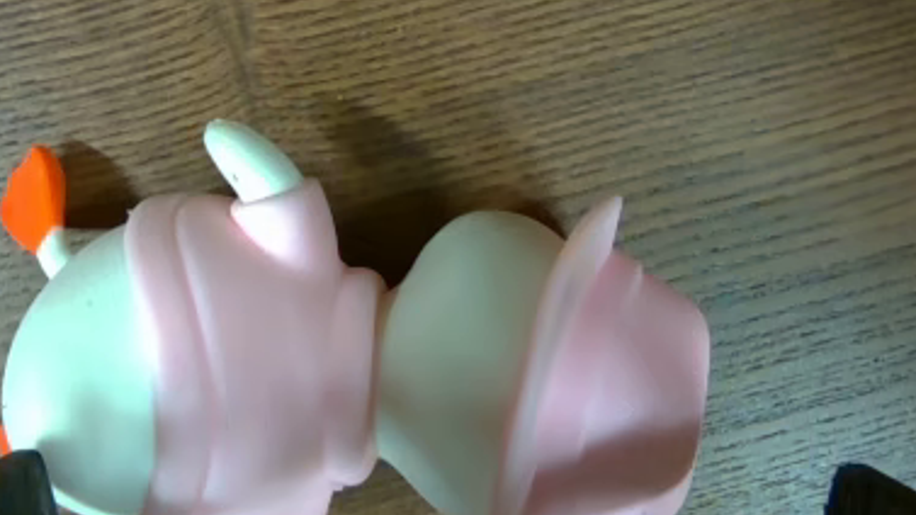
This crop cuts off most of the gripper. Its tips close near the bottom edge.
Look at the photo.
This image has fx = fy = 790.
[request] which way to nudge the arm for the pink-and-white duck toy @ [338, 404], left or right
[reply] left
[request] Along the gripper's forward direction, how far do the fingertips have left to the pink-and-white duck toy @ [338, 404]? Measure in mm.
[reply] 21
